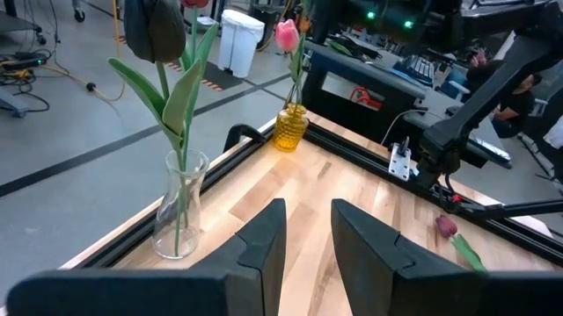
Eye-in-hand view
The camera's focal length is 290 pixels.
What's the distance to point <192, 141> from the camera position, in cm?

I'd estimate 204.1 cm.

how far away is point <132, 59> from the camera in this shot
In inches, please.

About 112.2 in.

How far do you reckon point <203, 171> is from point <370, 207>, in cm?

Somewhere around 38.9 cm.

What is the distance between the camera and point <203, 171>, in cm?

Depth: 30.6 cm.

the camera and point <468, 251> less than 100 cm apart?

yep

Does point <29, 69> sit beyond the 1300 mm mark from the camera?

yep

